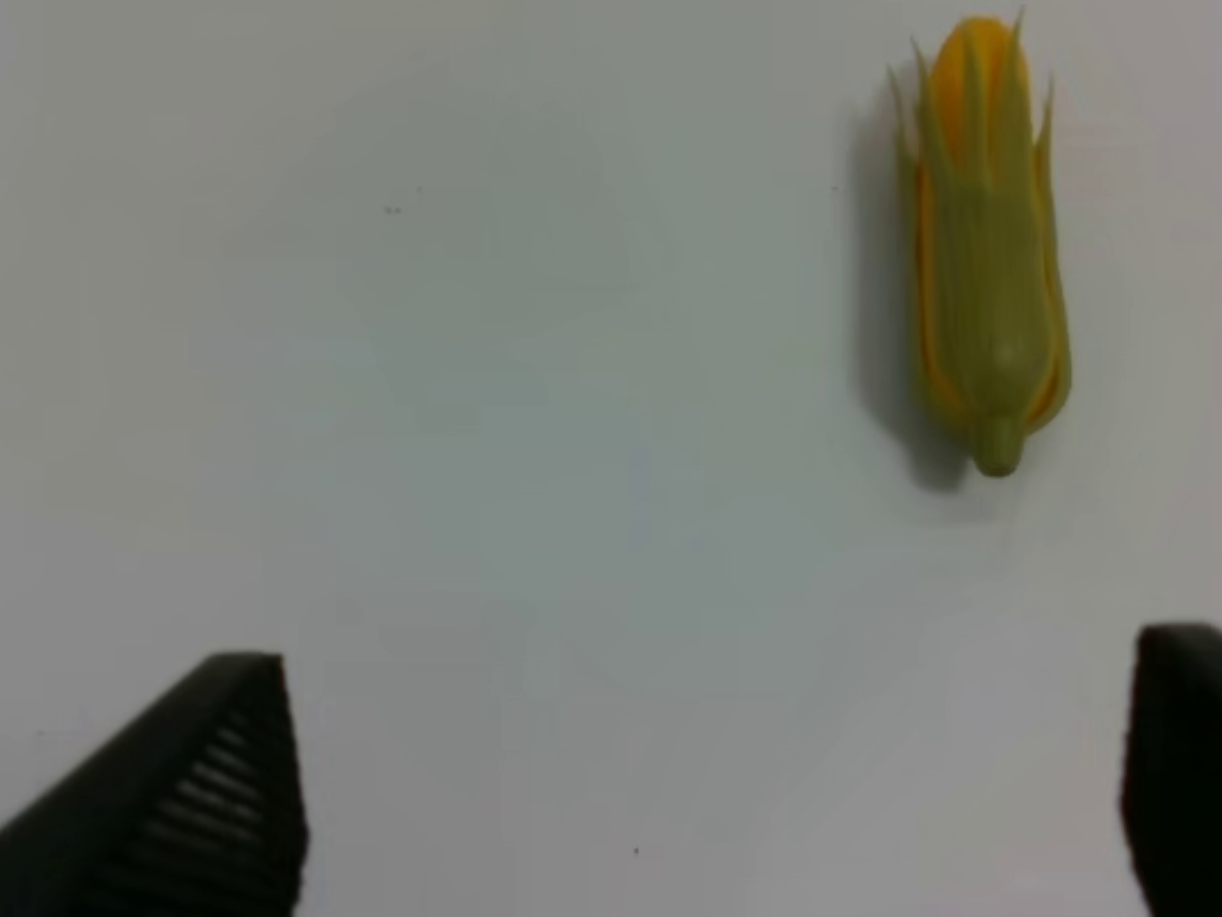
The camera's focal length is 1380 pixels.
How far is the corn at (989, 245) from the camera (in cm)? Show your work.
True size ≈ 4.6 cm
Edge pixels: (910, 252), (1055, 241)
Apparent size = sqrt((1055 - 910)^2 + (252 - 241)^2) = 145 px
Distance = focal length * true size / apparent size = 1380 * 4.6 / 145 = 43.8 cm
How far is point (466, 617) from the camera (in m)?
0.396
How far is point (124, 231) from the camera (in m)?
0.498
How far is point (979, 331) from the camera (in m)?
0.421
